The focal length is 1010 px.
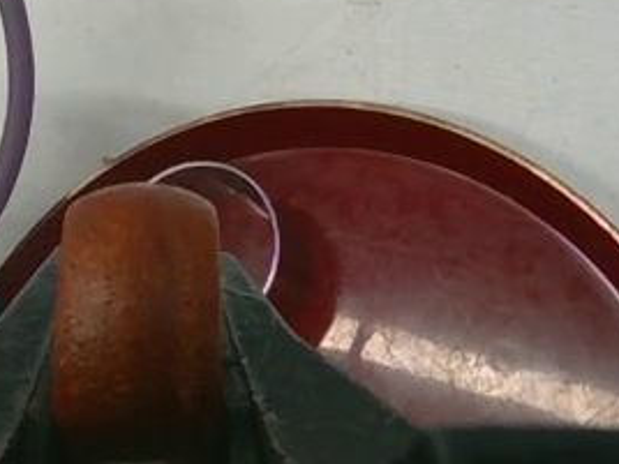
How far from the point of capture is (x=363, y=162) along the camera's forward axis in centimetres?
39.6

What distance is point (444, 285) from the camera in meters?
0.374

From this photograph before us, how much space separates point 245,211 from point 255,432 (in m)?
0.313

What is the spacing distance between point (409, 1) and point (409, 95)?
0.136 feet

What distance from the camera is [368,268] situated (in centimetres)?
38.5

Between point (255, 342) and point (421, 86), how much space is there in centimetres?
30.5

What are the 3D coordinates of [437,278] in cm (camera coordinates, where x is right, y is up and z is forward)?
(4.5, -1.6, 37.6)

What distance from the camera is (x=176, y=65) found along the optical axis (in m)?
0.442

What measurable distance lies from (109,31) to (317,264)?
0.159m

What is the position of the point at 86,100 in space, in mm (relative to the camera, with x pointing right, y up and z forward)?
(-104, 61, 454)

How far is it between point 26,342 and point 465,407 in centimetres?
27.5

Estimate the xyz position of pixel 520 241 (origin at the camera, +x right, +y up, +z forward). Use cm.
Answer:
(7.3, -0.2, 36.8)

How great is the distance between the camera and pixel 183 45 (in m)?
0.444

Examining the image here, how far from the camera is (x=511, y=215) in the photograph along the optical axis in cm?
37.2

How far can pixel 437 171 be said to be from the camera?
38.5cm

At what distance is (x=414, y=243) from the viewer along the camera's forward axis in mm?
381

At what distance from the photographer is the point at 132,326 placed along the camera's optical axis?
99 millimetres

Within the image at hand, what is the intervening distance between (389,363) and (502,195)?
0.239 feet
